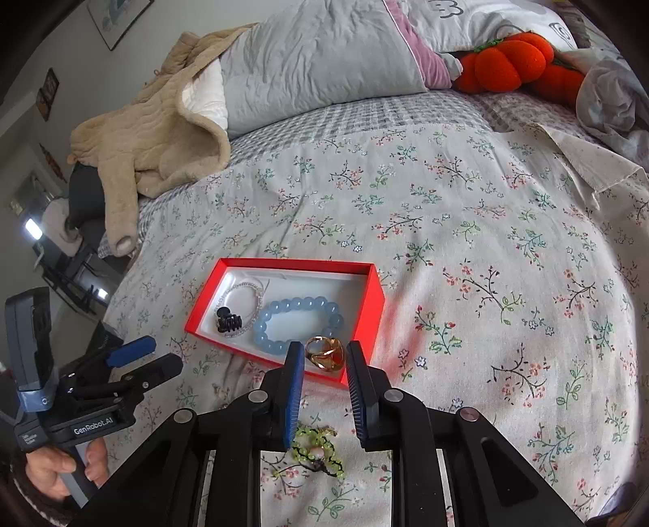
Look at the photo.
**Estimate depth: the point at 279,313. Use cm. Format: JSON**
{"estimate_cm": 22.0}

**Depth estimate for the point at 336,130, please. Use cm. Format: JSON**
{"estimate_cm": 41.3}

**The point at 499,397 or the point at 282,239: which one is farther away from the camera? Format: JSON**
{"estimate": "point at 282,239"}

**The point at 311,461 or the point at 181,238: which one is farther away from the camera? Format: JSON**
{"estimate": "point at 181,238"}

